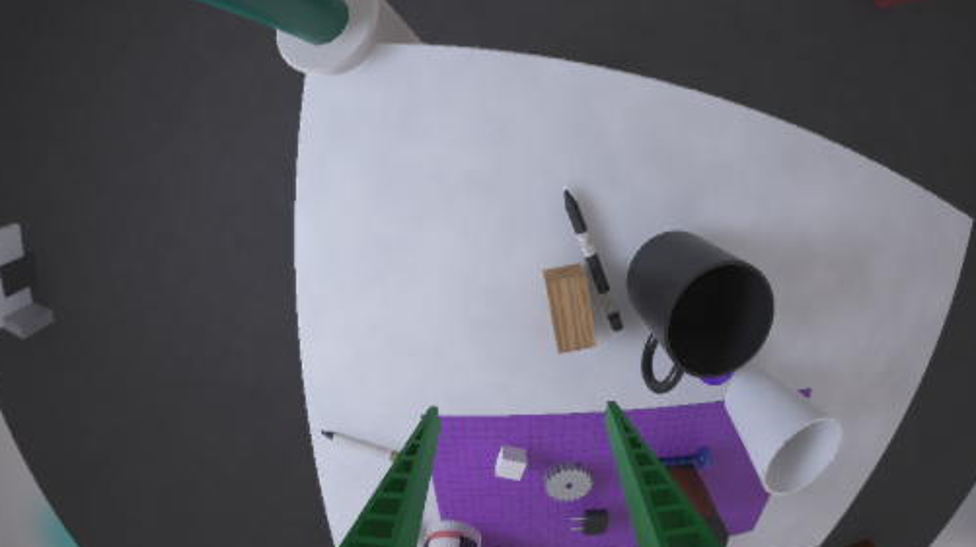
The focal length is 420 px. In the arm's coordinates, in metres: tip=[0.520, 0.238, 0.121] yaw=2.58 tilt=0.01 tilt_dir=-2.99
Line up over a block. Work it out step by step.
Block: at (569, 308)
Spot straight below the gripper: (517, 284)
Offset right in the picture ≈ 0.039 m
Offset up in the picture ≈ -0.010 m
Picture right, in the arm's axes = (cos(yaw), sin(yaw)) = (cos(2.58), sin(2.58)) = (-0.846, 0.533)
Picture up, in the arm's axes = (-sin(yaw), cos(yaw)) = (-0.533, -0.846)
Move = offset right × picture right + offset up × picture up = 0.039 × (-0.846, 0.533) + (-0.010) × (-0.533, -0.846) = (-0.028, 0.029) m
New position = tip + move = (0.520, 0.238) + (-0.028, 0.029) = (0.492, 0.267) m
Length of the move = √((-0.028)² + 0.029²) = 0.040 m
Lined up already (within 0.02 m)? 0.040 ≥ 0.02, so no
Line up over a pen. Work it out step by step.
Pen: at (593, 259)
Spot straight below the gripper: (517, 284)
Offset right in the picture ≈ 0.061 m
Offset up in the picture ≈ 0.022 m
Picture right, in the arm's axes = (cos(yaw), sin(yaw)) = (cos(2.58), sin(2.58)) = (-0.846, 0.533)
Picture up, in the arm's axes = (-sin(yaw), cos(yaw)) = (-0.533, -0.846)
Move = offset right × picture right + offset up × picture up = 0.061 × (-0.846, 0.533) + 0.022 × (-0.533, -0.846) = (-0.063, 0.014) m
New position = tip + move = (0.520, 0.238) + (-0.063, 0.014) = (0.457, 0.252) m
Length of the move = √((-0.063)² + 0.014²) = 0.065 m
Lined up already (within 0.02 m)? 0.065 ≥ 0.02, so no
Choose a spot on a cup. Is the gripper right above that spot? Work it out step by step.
Cup: at (772, 423)
Spot straight below the gripper: (517, 284)
Offset right in the picture ≈ 0.212 m
Offset up in the picture ≈ -0.100 m
Picture right, in the arm's axes = (cos(yaw), sin(yaw)) = (cos(2.58), sin(2.58)) = (-0.846, 0.533)
Picture up, in the arm's axes = (-sin(yaw), cos(yaw)) = (-0.533, -0.846)
Move = offset right × picture right + offset up × picture up = 0.212 × (-0.846, 0.533) + (-0.100) × (-0.533, -0.846) = (-0.126, 0.198) m
New position = tip + move = (0.520, 0.238) + (-0.126, 0.198) = (0.394, 0.436) m
Length of the move = √((-0.126)² + 0.198²) = 0.235 m
Lined up (within 0.02 m)? 0.235 ≥ 0.02, so no
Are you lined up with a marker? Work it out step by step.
Marker: at (361, 444)
Spot straight below the gripper: (517, 284)
Offset right in the picture ≈ -0.165 m
Offset up in the picture ≈ -0.165 m
Picture right, in the arm's axes = (cos(yaw), sin(yaw)) = (cos(2.58), sin(2.58)) = (-0.846, 0.533)
Picture up, in the arm's axes = (-sin(yaw), cos(yaw)) = (-0.533, -0.846)
Move = offset right × picture right + offset up × picture up = -0.165 × (-0.846, 0.533) + (-0.165) × (-0.533, -0.846) = (0.228, 0.052) m
New position = tip + move = (0.520, 0.238) + (0.228, 0.052) = (0.748, 0.290) m
Length of the move = √(0.228² + 0.052²) = 0.234 m
Lined up (within 0.02 m)? 0.234 ≥ 0.02, so no
